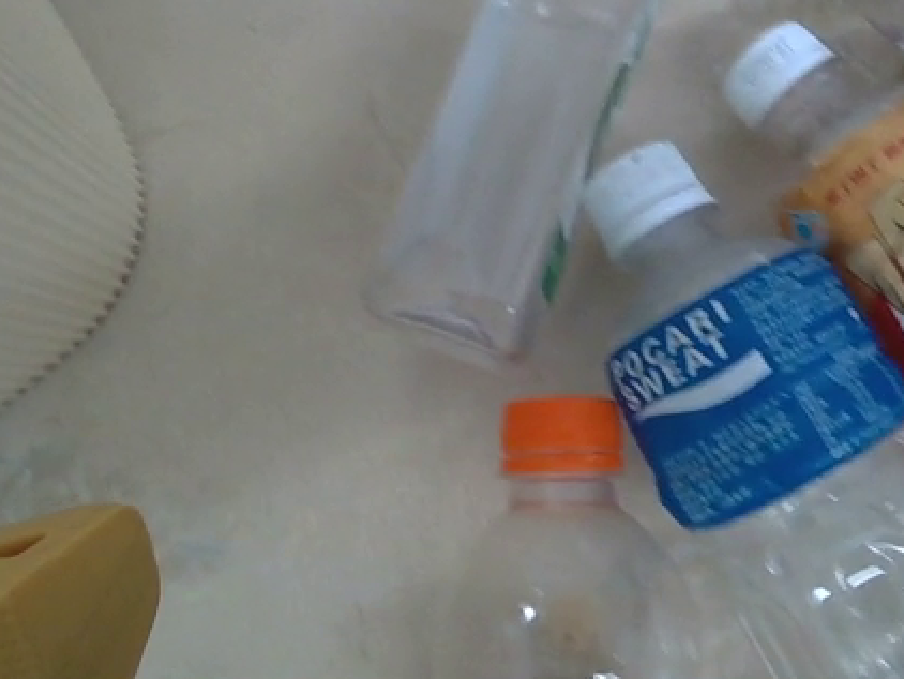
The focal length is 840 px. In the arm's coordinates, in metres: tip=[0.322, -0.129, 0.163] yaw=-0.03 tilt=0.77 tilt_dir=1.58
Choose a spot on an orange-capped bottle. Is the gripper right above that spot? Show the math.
Orange-capped bottle: at (564, 575)
Spot straight below the gripper: (571, 515)
Offset right in the image ≈ -0.001 m
Offset up in the image ≈ -0.013 m
Image right, in the arm's axes = (cos(yaw), sin(yaw)) = (cos(-0.03), sin(-0.03)) = (1.000, -0.030)
Image up, in the arm's axes = (-sin(yaw), cos(yaw)) = (0.030, 1.000)
Move = offset right × image right + offset up × image up = -0.001 × (1.000, -0.030) + (-0.013) × (0.030, 1.000) = (-0.001, -0.013) m
Target = tip + move = (0.322, -0.129) + (-0.001, -0.013) = (0.321, -0.142) m
Length of the move = √((-0.001)² + (-0.013)²) = 0.013 m
Lined up (within 0.02 m)? 0.013 < 0.02, so yes
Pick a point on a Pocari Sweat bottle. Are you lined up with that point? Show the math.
Pocari Sweat bottle: at (774, 425)
Spot straight below the gripper: (571, 515)
Offset right in the image ≈ 0.044 m
Offset up in the image ≈ 0.019 m
Image right, in the arm's axes = (cos(yaw), sin(yaw)) = (cos(-0.03), sin(-0.03)) = (1.000, -0.030)
Image up, in the arm's axes = (-sin(yaw), cos(yaw)) = (0.030, 1.000)
Move = offset right × image right + offset up × image up = 0.044 × (1.000, -0.030) + 0.019 × (0.030, 1.000) = (0.045, 0.018) m
Target = tip + move = (0.322, -0.129) + (0.045, 0.018) = (0.367, -0.111) m
Length of the move = √(0.045² + 0.018²) = 0.048 m
Lined up (within 0.02 m)? 0.048 ≥ 0.02, so no
